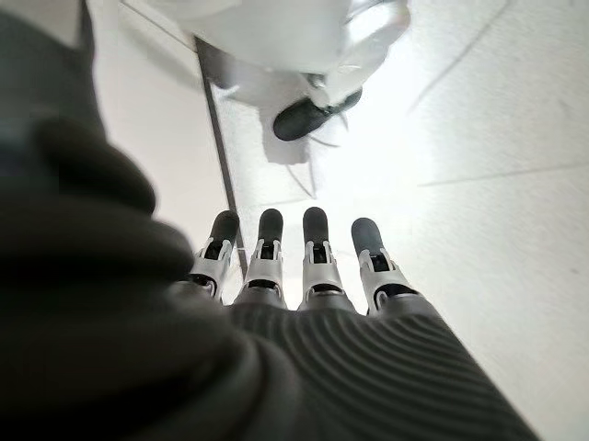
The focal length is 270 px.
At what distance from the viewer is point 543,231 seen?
1.566 feet

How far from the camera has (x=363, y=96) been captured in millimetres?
513

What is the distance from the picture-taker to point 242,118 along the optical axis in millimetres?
589

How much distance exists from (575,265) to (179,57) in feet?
2.512

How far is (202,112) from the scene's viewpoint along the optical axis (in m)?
0.493

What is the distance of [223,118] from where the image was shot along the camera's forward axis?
592 millimetres

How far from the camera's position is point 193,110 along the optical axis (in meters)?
0.464

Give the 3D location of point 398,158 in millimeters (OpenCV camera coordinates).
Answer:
(241, -119, 517)

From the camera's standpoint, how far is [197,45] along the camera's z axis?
50.5 cm

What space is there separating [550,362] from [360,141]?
1.844 feet

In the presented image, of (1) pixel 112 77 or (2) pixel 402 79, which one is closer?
(1) pixel 112 77

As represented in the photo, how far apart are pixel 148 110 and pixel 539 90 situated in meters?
0.611

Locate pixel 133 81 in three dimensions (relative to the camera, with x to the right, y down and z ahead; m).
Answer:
(-0.163, -0.167, 0.327)

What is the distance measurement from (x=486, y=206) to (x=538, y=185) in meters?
0.085

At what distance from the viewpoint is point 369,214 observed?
1.805 feet

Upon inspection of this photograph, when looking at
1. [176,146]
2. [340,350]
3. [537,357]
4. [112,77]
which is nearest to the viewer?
[340,350]

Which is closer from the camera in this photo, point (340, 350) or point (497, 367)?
point (340, 350)

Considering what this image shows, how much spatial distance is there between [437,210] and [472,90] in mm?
213

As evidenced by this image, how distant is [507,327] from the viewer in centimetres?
51.9

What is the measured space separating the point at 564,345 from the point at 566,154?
355mm

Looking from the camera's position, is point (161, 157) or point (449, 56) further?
point (449, 56)

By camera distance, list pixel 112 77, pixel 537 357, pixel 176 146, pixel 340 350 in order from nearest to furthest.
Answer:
pixel 340 350 → pixel 112 77 → pixel 176 146 → pixel 537 357

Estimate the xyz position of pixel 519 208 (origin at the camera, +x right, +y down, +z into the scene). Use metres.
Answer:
(0.439, -0.023, 0.481)
